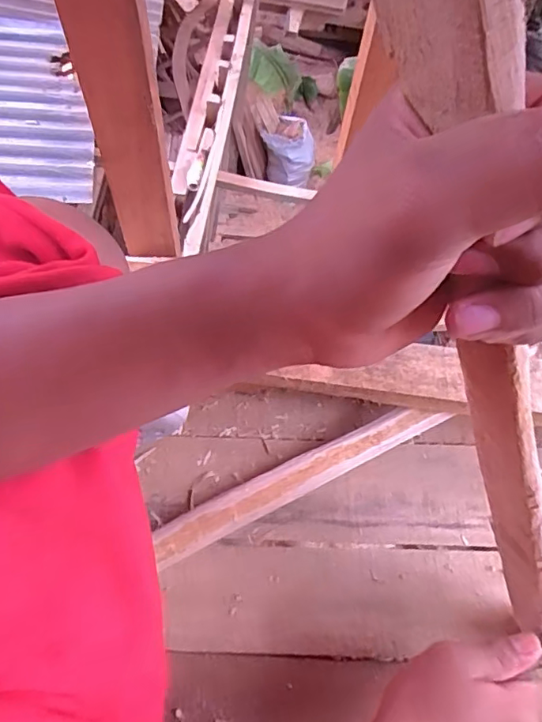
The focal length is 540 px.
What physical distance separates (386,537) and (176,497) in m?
0.195

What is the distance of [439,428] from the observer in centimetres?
55.3

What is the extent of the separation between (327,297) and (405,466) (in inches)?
16.12

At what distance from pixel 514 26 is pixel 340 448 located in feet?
1.398

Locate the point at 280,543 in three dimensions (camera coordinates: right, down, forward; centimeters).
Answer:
(0.6, 16.0, 51.3)

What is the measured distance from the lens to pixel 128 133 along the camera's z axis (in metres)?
0.408

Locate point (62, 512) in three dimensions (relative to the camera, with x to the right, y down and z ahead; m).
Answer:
(-0.127, 0.089, 0.334)

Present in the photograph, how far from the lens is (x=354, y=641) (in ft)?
1.589

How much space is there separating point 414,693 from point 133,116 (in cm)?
43.7

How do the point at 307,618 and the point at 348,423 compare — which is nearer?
the point at 307,618

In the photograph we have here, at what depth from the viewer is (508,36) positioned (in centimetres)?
10.7

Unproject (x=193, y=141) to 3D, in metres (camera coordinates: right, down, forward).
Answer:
(-0.292, -0.831, 1.932)

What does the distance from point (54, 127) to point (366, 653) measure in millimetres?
1708

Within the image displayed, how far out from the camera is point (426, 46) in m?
0.127

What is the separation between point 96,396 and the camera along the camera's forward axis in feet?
0.765

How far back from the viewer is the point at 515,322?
0.157 m

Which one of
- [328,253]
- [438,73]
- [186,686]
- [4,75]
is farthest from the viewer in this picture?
[4,75]

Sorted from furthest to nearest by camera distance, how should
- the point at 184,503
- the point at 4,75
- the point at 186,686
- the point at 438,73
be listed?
the point at 4,75, the point at 184,503, the point at 186,686, the point at 438,73

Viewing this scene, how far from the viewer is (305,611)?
1.616 feet

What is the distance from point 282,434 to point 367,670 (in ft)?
0.665

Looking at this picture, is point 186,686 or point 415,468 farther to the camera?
point 415,468

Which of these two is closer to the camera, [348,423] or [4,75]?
[348,423]

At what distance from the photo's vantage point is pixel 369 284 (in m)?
0.149
